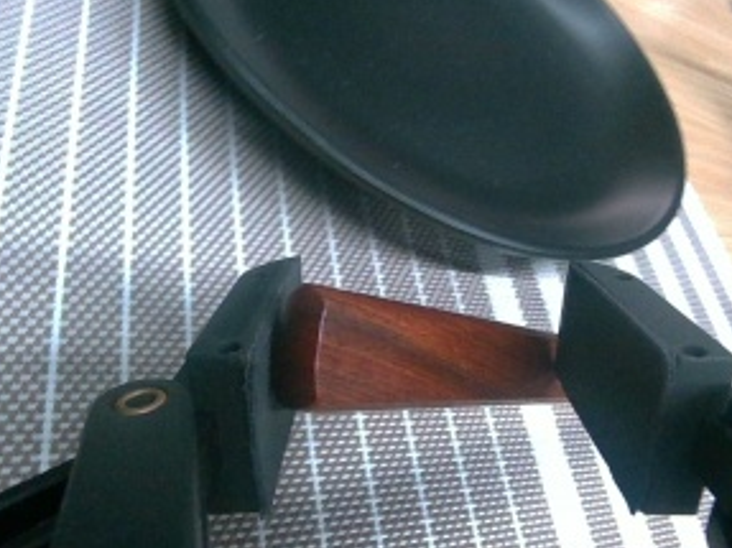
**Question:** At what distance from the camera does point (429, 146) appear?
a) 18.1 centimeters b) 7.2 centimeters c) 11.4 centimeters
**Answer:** a) 18.1 centimeters

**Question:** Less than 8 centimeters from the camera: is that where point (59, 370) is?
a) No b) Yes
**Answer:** a) No

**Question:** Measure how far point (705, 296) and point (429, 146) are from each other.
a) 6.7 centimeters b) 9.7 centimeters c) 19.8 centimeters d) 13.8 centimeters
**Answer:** d) 13.8 centimeters

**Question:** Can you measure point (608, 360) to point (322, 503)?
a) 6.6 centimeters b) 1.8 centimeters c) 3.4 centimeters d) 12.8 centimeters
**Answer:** a) 6.6 centimeters

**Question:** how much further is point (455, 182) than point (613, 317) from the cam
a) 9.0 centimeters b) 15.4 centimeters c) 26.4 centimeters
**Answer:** a) 9.0 centimeters

